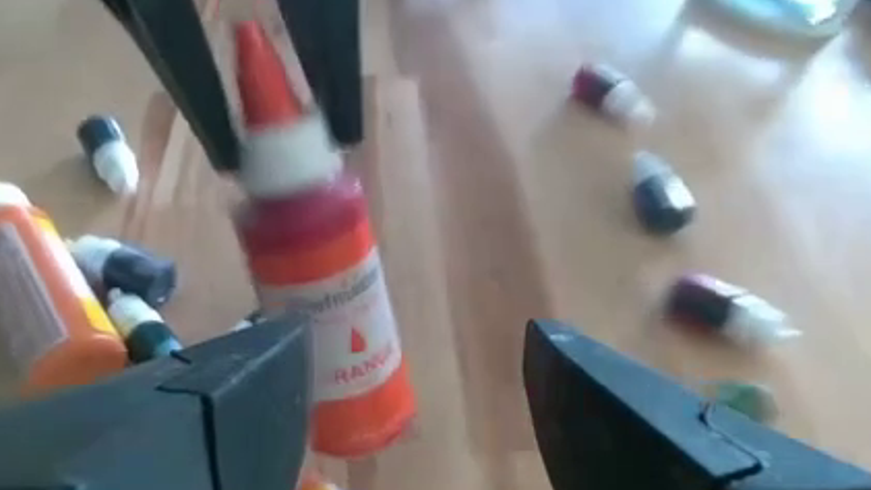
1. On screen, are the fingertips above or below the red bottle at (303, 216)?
Below.
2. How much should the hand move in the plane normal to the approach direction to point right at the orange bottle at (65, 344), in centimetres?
Left 10.7 cm and down 5.4 cm.
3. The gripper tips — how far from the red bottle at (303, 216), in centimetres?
5.6 cm.
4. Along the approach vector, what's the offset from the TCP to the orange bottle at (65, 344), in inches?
3.6 in.
